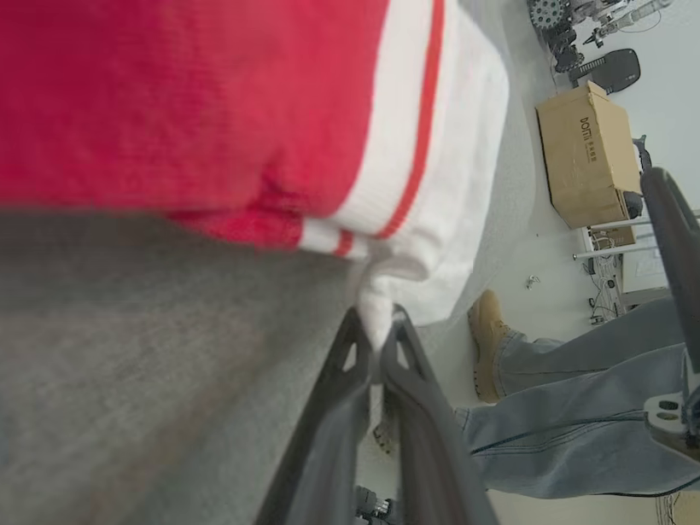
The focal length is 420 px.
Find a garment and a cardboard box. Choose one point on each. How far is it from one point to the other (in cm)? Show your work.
Garment: at (586, 378), depth ≈ 62.6 cm
Cardboard box: at (592, 172), depth ≈ 191.4 cm
Gap in the image plane ≈ 100.6 cm
Depth gap = 191.4 - 62.6 = 128.8 cm
Distance = √(gap in the image plane² + depth gap²) = √(100.6² + 128.8²) = 163.4 cm
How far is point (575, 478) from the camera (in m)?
0.62
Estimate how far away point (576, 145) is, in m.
1.98
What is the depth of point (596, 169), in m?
1.91
